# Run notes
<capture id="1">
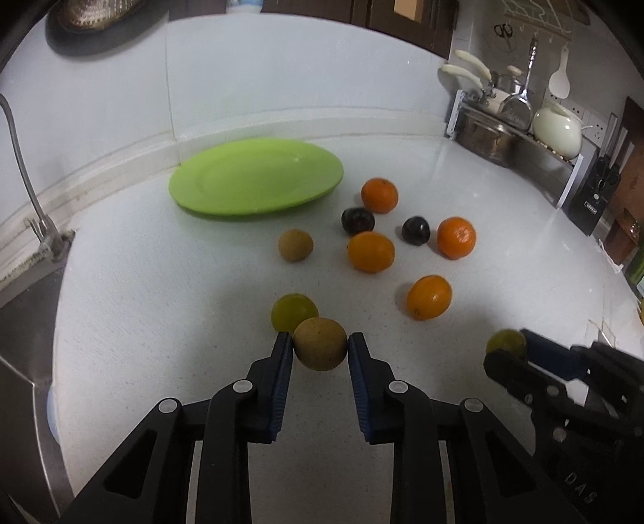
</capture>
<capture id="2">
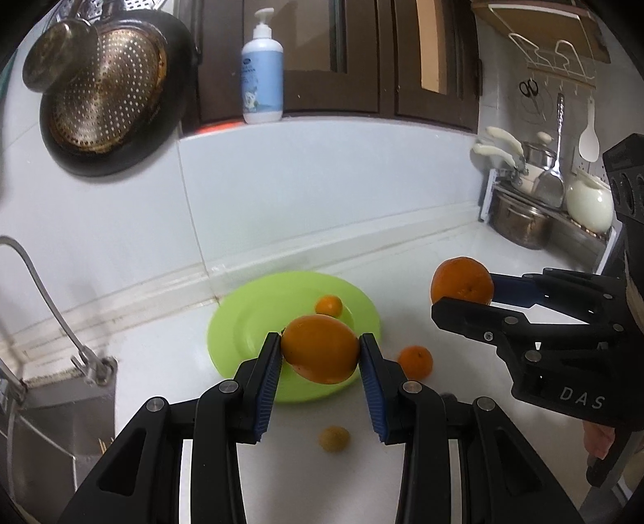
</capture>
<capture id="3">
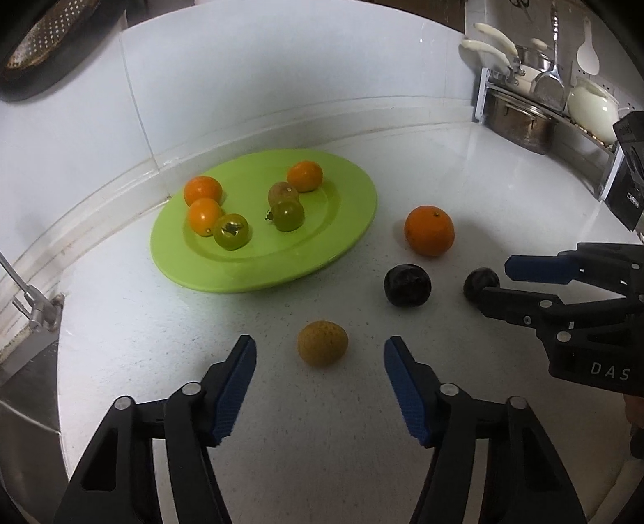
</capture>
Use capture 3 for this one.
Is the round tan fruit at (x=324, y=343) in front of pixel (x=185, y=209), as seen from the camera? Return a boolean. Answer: True
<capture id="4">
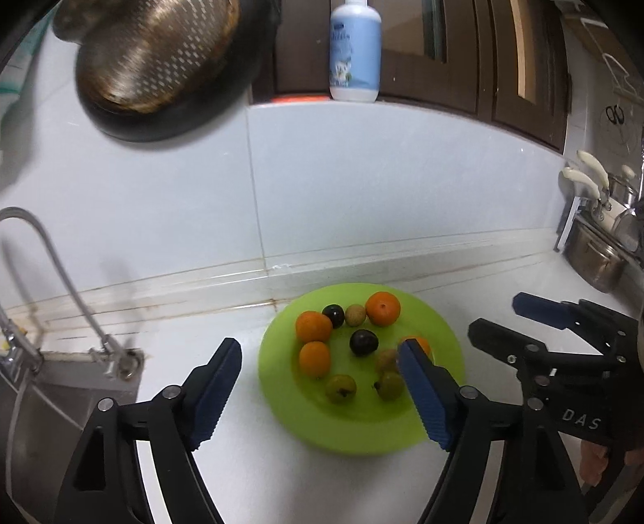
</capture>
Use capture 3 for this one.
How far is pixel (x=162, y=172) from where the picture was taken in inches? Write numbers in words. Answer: Ten inches.
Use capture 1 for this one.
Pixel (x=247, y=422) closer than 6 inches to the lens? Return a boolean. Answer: True
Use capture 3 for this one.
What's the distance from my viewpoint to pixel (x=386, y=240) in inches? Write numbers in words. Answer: Eight inches.
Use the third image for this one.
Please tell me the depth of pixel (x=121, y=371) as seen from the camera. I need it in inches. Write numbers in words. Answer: Five inches.
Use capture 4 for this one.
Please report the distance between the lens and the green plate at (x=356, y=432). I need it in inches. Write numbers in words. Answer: Seven inches.
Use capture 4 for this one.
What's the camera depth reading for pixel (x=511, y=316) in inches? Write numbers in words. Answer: Twelve inches.
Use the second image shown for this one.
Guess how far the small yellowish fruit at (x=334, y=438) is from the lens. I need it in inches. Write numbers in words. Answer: Seven inches.
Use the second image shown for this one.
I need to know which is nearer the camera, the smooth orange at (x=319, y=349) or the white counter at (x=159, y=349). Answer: The smooth orange.
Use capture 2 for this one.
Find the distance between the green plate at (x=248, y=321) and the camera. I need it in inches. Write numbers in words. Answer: Thirteen inches.
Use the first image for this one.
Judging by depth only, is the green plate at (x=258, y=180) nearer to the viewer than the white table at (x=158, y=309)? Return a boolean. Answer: False
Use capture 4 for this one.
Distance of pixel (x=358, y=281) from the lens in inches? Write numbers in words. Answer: Fourteen inches.
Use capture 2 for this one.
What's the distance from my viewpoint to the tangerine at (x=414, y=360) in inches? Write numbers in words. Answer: Nine inches.
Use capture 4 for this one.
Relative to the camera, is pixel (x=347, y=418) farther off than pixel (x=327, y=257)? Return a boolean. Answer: False
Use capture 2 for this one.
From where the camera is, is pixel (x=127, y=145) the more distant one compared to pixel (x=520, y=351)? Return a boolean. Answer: True
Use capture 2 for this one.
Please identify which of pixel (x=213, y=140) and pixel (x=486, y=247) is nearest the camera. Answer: Pixel (x=213, y=140).
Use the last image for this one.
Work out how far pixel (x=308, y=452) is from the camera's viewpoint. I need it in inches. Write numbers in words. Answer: Seven inches.
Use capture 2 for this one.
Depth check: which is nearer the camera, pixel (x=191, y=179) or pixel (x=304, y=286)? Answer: Pixel (x=191, y=179).
